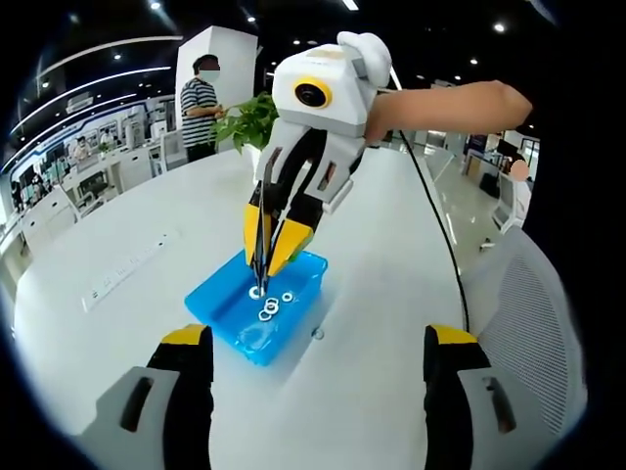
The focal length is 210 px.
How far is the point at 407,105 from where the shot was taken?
7.51 inches

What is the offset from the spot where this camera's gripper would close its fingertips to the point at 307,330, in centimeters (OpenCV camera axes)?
(-1.5, 6.5, 13.3)

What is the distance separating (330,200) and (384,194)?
22.17 inches

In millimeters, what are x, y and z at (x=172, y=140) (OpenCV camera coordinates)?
(-1618, -1066, 1721)

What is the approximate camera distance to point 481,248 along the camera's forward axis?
169.9 centimetres

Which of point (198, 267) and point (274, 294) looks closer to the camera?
point (274, 294)

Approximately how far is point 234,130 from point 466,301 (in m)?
0.735

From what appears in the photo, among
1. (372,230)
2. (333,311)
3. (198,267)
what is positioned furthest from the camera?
(372,230)

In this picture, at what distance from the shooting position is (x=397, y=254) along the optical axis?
0.394 meters

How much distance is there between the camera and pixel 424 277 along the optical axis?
0.340 m

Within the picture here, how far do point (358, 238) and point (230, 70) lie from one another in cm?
338.8

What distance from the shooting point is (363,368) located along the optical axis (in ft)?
0.672

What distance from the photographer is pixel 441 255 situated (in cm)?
40.0

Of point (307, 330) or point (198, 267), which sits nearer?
point (307, 330)

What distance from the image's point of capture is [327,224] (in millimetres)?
469

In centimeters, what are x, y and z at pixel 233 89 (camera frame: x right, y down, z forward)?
(-130.3, -227.9, 244.1)

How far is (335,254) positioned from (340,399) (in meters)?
0.255

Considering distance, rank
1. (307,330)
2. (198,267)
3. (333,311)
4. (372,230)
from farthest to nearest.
1. (372,230)
2. (198,267)
3. (333,311)
4. (307,330)

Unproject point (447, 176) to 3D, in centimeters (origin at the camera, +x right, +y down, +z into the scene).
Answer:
(299.1, -134.5, 390.7)

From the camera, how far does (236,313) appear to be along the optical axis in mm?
255

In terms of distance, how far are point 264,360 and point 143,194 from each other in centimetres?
79.2

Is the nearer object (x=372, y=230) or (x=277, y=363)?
(x=277, y=363)

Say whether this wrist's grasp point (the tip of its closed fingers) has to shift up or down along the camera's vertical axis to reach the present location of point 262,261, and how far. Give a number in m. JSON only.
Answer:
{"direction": "up", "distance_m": 0.038}

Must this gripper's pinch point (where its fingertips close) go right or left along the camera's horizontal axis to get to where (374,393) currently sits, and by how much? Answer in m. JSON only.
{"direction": "right", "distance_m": 0.061}

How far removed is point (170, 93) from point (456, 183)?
687.1 centimetres

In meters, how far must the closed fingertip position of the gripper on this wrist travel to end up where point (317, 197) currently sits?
0.095

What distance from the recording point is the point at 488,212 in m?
2.609
